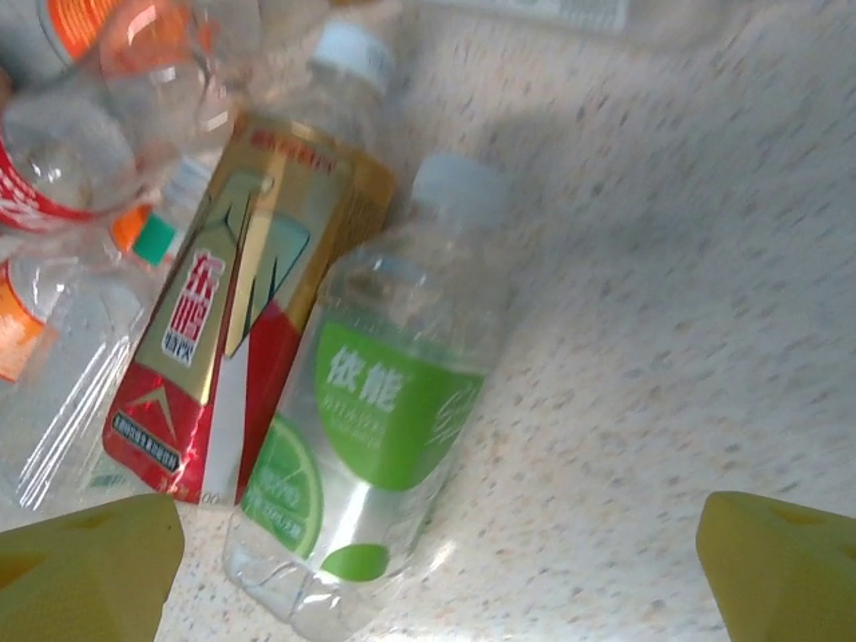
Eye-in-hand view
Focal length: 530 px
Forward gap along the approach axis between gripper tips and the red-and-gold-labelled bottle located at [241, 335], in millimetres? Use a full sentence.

Along the tool axis, the red-and-gold-labelled bottle located at [241, 335] sits beyond the tool tip by 88 millimetres.

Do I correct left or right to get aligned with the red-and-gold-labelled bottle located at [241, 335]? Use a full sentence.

To bring the tool in line with the red-and-gold-labelled bottle located at [241, 335], nudge it left.

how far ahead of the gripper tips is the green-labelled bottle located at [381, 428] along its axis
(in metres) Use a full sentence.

The gripper's remaining advance to be level with the green-labelled bottle located at [381, 428] is 0.059 metres.

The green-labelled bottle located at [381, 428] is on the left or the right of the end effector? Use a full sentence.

To line up with the green-labelled bottle located at [381, 428], the gripper must shift left.

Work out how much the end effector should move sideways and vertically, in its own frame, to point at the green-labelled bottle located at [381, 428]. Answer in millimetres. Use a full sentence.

To center the green-labelled bottle located at [381, 428] on the tool axis, the gripper moves 16 millimetres left and 24 millimetres down.

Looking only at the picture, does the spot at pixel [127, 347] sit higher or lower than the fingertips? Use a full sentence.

The spot at pixel [127, 347] is higher in the picture.

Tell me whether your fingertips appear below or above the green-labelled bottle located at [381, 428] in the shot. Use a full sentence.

The fingertips appear below the green-labelled bottle located at [381, 428] in the shot.

